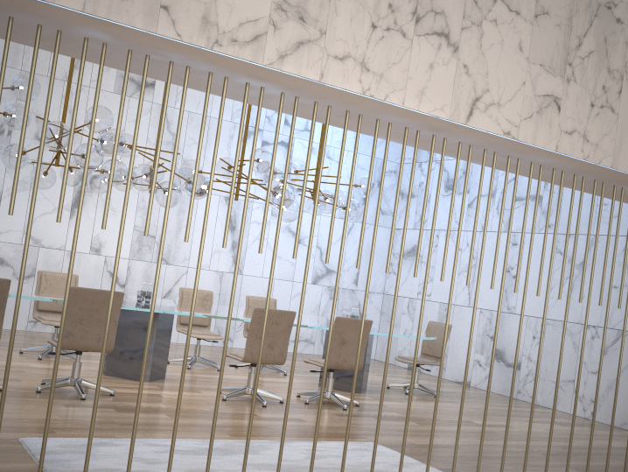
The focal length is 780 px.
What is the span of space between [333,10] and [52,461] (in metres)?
3.24

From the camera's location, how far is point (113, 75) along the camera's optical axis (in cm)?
1195

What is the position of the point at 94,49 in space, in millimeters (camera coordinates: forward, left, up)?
(4513, 1272, 1081)

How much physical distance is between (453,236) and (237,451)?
8299 millimetres

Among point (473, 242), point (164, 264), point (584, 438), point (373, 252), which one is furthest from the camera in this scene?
point (164, 264)

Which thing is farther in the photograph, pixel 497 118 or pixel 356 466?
pixel 356 466

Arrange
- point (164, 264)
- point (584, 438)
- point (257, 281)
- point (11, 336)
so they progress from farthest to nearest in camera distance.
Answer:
point (257, 281) → point (164, 264) → point (584, 438) → point (11, 336)

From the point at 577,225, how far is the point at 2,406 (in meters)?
4.36

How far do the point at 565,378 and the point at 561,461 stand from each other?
383cm

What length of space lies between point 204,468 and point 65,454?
2.94ft

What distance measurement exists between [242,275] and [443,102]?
28.0 ft

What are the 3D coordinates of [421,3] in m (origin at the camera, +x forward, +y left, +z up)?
(4.90, -0.67, 1.45)

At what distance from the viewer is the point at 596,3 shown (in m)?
5.73

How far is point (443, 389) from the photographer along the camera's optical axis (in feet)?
37.7

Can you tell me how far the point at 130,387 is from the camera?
25.8 ft

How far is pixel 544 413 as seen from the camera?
1036cm

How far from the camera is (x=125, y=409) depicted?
6.74m

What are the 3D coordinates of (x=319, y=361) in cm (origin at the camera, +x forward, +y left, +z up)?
(860, -6, -139)

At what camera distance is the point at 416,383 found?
35.0 ft

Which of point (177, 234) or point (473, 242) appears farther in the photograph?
point (177, 234)

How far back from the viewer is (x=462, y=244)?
42.9 feet

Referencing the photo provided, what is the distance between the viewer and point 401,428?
772 cm

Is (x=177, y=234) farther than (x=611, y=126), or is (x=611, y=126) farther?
(x=177, y=234)
